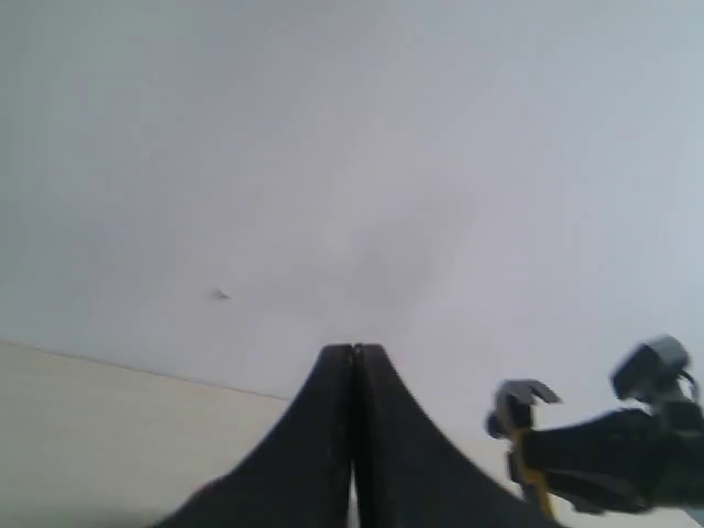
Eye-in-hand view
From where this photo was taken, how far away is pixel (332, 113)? about 61.9 cm
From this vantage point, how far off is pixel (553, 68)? about 66.5 cm
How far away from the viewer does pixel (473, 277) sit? about 75.4 cm
